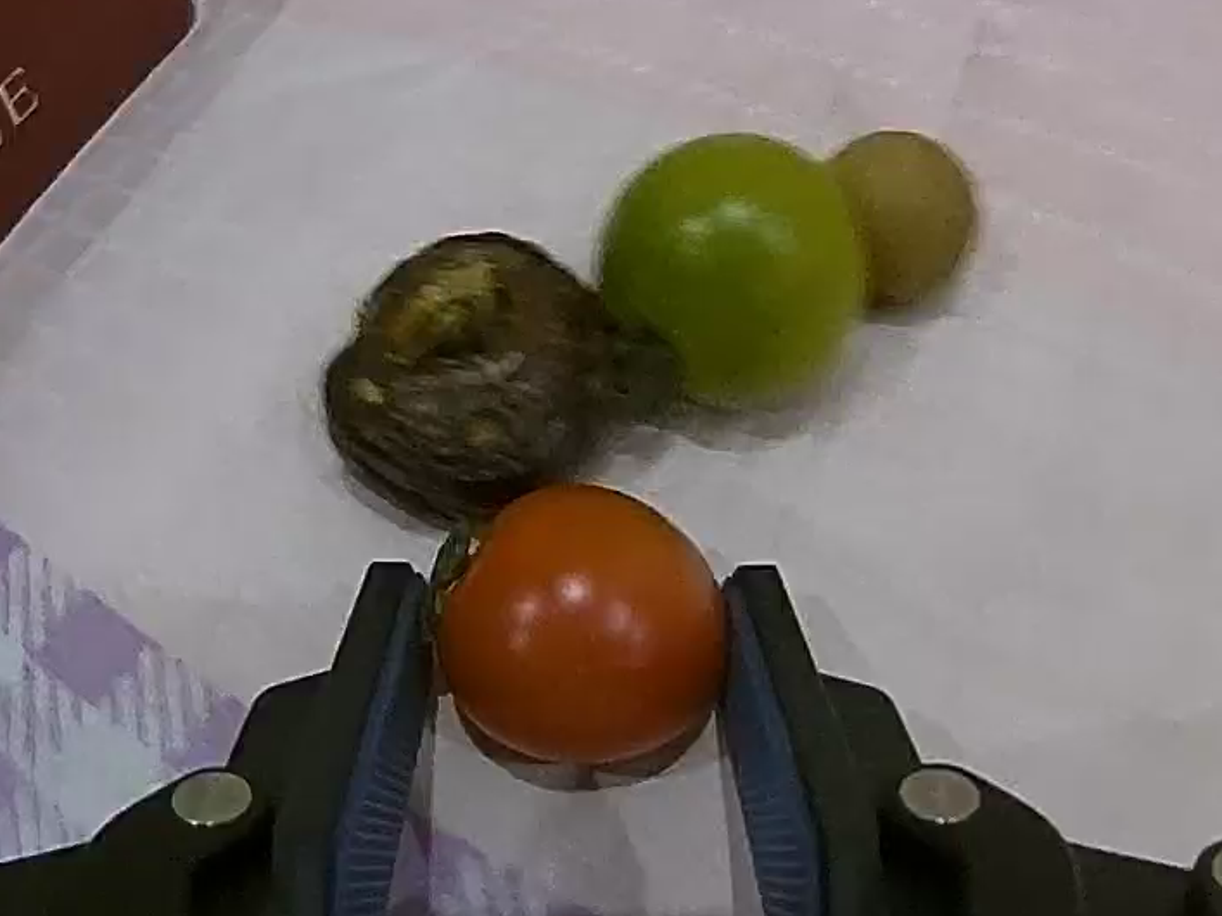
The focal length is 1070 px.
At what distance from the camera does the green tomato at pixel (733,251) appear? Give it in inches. The distance from the camera to the green tomato at pixel (733,251) is 5.1 in.
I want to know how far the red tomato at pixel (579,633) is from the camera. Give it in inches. From the viewpoint of this photo, the red tomato at pixel (579,633) is 4.0 in away.
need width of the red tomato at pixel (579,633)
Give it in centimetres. To grasp the red tomato at pixel (579,633), the gripper must open about 3.0 cm.
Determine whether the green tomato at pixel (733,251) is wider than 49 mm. No
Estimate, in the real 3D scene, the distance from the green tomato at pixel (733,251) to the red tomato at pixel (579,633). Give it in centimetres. Between the green tomato at pixel (733,251) and the red tomato at pixel (579,633), the distance is 5.1 cm.
